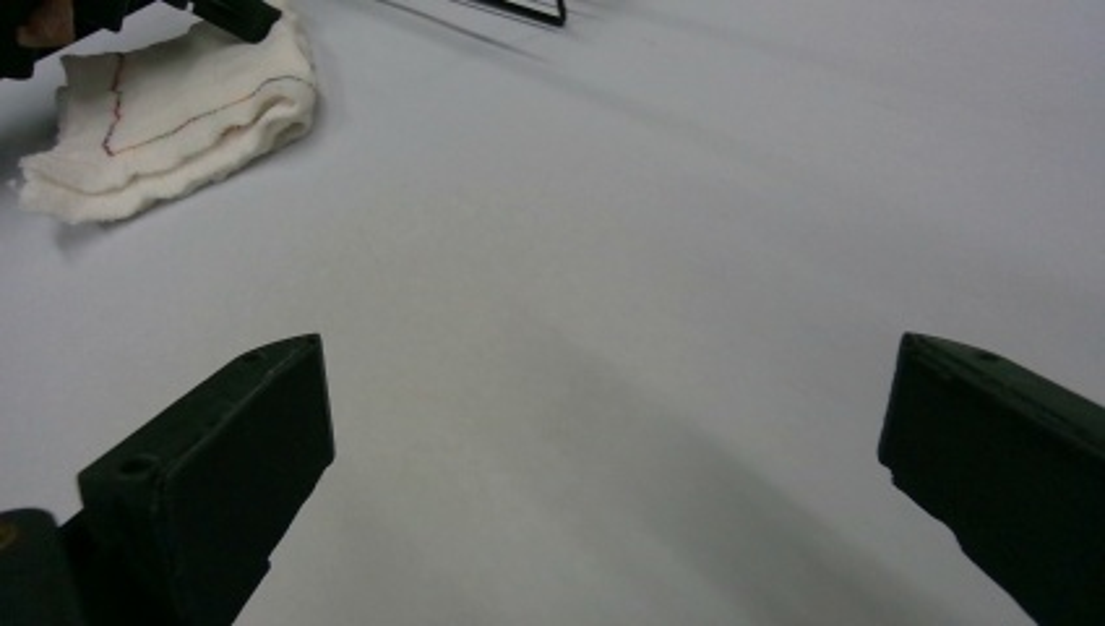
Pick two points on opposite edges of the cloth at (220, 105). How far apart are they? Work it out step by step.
Physical span ≈ 13.7 cm
Endpoints: (53, 149), (313, 81)
Apparent span = √((313 − 53)² + (149 − 81)²) = 269 px
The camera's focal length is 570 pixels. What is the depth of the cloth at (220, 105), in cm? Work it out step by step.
Depth = focal length × physical span / apparent span = 570 × 13.7 / 269 = 29.0 cm
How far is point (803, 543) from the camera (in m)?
0.132
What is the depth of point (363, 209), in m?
0.234
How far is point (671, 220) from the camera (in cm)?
19.8
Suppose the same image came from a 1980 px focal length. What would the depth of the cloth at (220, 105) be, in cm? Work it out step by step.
Depth = focal length × physical span / apparent span = 1980 × 13.7 / 269 = 100.8 cm
